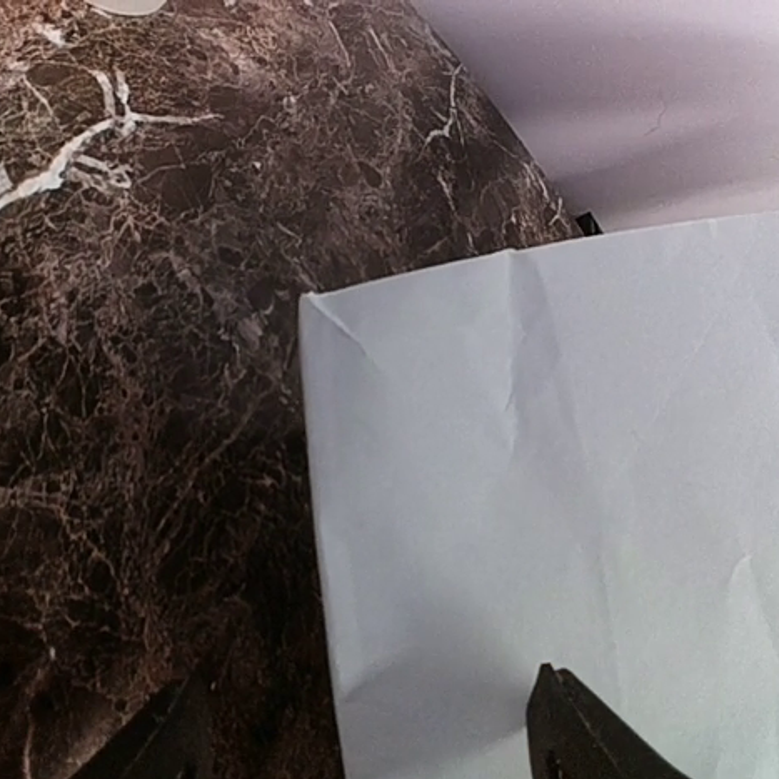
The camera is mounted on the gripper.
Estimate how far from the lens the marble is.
Around 15.8cm
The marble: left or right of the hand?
Left
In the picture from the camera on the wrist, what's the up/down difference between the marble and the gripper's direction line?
7.9cm up
